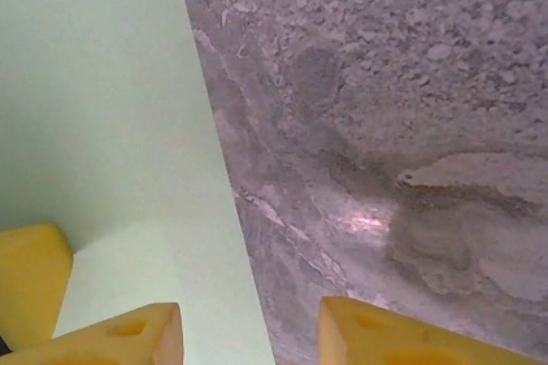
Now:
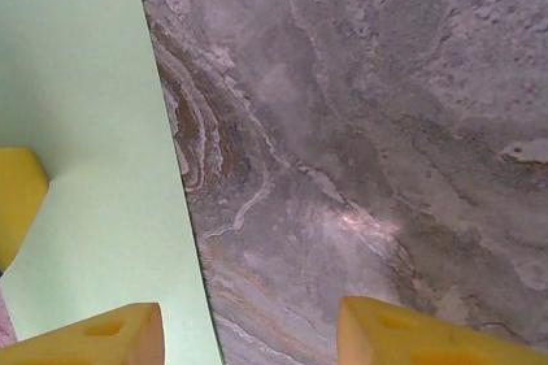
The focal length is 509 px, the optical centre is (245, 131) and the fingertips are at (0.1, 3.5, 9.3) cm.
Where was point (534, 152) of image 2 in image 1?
[421, 178]
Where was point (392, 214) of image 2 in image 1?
[323, 235]
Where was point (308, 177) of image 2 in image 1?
[254, 205]
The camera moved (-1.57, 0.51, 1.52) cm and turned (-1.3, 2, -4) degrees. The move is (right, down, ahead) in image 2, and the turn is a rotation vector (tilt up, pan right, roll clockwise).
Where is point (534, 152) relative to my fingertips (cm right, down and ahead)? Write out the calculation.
Same point in image 1: (421, 178)
Lens distortion: small
Without the rotation = (421, 178) rotated by (1.3, -2, 4) degrees = (398, 177)
Shift in x = 398 - 534 = -136 px
Pixels from centre = 398 - 245 = 153 px
Depth = (focal length * move right - pixels from centre * move ahead) / shift = (509 * (-1.57) - 153 * 1.52) / (-136) = (-799.13 - 232.56) / (-136) = -1031.69 / (-136) = 7.6 cm
Right of the camera = (x - centre x) * depth / focal length = (534 - 245) * 7.6 / 509 = 4.3 cm
Down from the camera = (y - centre y) * depth / focal length = (152 - 131) * 7.6 / 509 = 0.3 cm
From the fingertips = (right, down, depth) - fingertips = (4.3, 0.3, 7.6) - (0.1, 3.5, 9.3) = (4.2, -3.2, -1.7) cm
Between the fingers? no
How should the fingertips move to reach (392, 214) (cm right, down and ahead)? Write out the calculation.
Same point in image 1: (323, 235)
Lens distortion: small
Without the rotation = (323, 235) rotated by (1.3, -2, 4) degrees = (298, 227)
Shift in x = 298 - 392 = -94 px
Pixels from centre = 298 - 245 = 53 px
Depth = (focal length * move right - pixels from centre * move ahead) / shift = (509 * (-1.57) - 53 * 1.52) / (-94) = (-799.13 - 80.56) / (-94) = -879.69 / (-94) = 9.4 cm
Right of the camera = (x - centre x) * depth / focal length = (392 - 245) * 9.4 / 509 = 2.7 cm
Down from the camera = (y - centre y) * depth / focal length = (214 - 131) * 9.4 / 509 = 1.5 cm
From the fingertips = (right, down, depth) - fingertips = (2.7, 1.5, 9.4) - (0.1, 3.5, 9.3) = (2.6, -2.0, 0.1) cm
Between the fingers? maybe
